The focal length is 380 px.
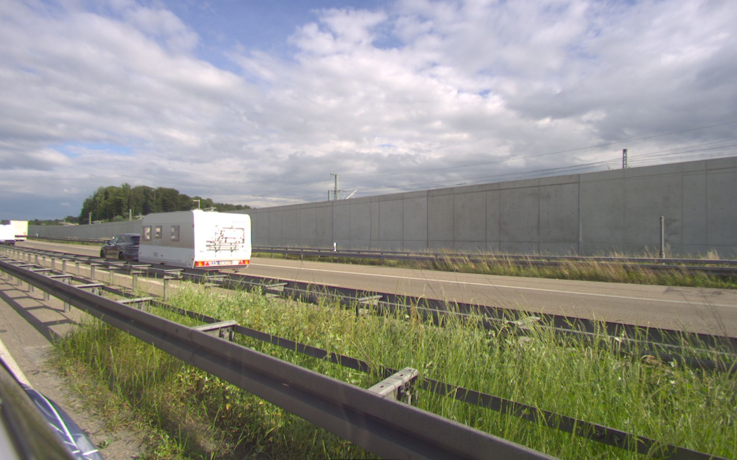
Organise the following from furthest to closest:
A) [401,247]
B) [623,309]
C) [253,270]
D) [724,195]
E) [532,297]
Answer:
[401,247]
[724,195]
[253,270]
[532,297]
[623,309]

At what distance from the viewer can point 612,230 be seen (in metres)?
20.6

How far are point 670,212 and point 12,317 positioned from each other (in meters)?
24.8

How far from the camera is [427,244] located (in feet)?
92.6

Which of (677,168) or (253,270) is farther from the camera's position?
(677,168)

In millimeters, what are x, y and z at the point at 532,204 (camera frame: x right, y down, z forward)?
(10353, -1424, 23279)

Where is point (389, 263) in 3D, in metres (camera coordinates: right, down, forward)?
(1.61, 2.09, 23.44)

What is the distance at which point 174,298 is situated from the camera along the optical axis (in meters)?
9.27

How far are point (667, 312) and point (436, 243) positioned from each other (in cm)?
1983

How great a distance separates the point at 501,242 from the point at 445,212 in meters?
4.42

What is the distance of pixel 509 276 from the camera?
17674 millimetres

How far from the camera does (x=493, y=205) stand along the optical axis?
2493 cm

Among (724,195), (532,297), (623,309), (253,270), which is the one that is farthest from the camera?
(724,195)

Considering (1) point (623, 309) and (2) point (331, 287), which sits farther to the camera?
(2) point (331, 287)

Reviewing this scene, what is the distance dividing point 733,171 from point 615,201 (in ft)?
15.3

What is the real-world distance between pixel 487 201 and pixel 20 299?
76.2 feet

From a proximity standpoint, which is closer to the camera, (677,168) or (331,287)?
(331,287)

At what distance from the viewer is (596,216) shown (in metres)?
21.1

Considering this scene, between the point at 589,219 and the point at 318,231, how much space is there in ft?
73.3

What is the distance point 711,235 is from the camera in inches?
706

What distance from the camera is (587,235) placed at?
841 inches

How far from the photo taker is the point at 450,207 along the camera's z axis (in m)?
27.0

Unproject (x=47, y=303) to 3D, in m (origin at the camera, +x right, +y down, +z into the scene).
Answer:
(-6.88, 1.59, 8.34)
